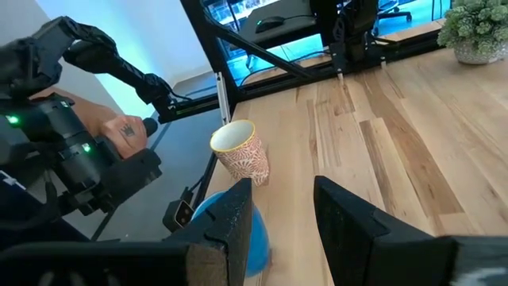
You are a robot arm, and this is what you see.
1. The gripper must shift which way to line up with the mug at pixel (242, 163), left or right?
left
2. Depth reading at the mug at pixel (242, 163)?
436mm
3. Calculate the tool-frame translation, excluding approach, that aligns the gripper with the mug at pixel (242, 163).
39mm left and 128mm down
